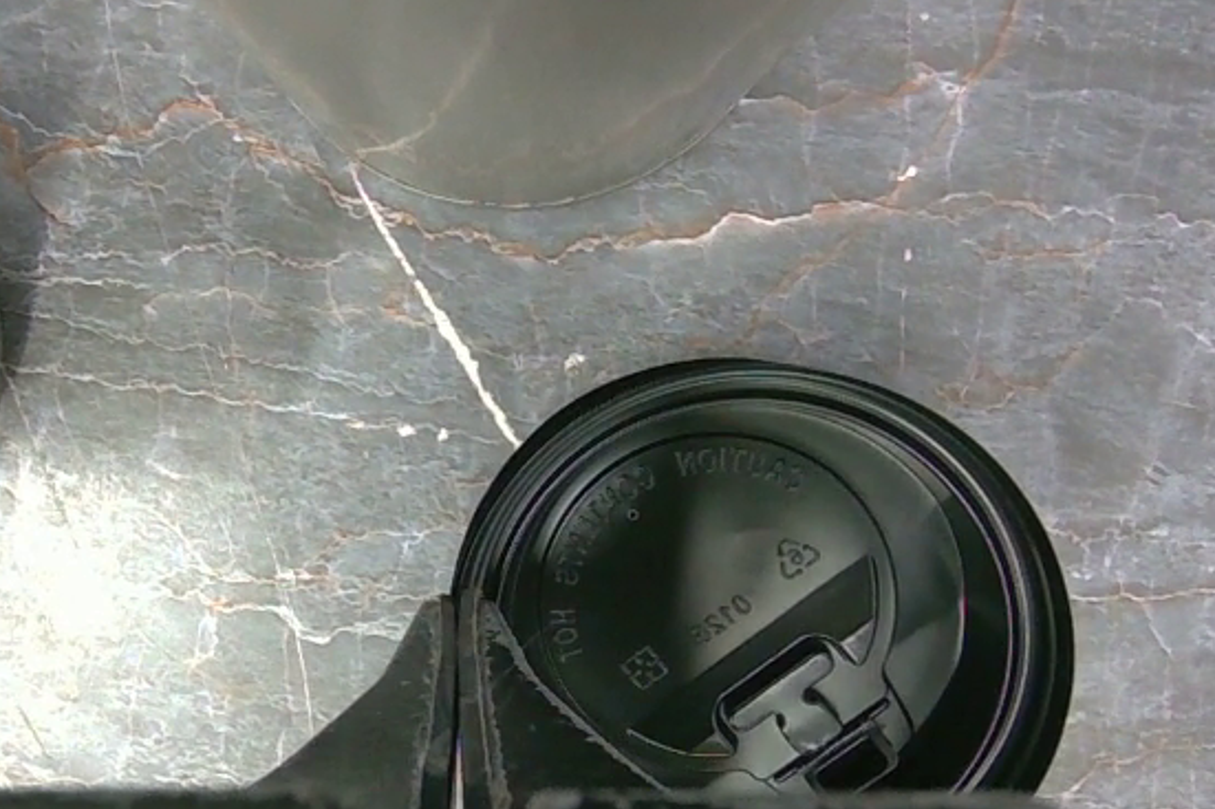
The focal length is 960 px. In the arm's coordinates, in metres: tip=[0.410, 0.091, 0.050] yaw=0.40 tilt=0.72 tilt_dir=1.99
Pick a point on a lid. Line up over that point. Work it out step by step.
Lid: at (757, 554)
Where the gripper would land: (464, 562)
Error right in the picture ≈ 0.051 m
Error up in the picture ≈ 0.007 m
Picture right, in the arm's axes = (cos(yaw), sin(yaw)) = (cos(0.40), sin(0.40)) = (0.921, 0.389)
Picture up, in the arm's axes = (-sin(yaw), cos(yaw)) = (-0.389, 0.921)
Move = error right × picture right + error up × picture up = 0.051 × (0.921, 0.389) + 0.007 × (-0.389, 0.921) = (0.044, 0.026) m
Target = tip + move = (0.410, 0.091) + (0.044, 0.026) = (0.454, 0.117) m
Distance to move = √(0.044² + 0.026²) = 0.051 m
Already lined up (within 0.02 m)? 0.051 ≥ 0.02, so no
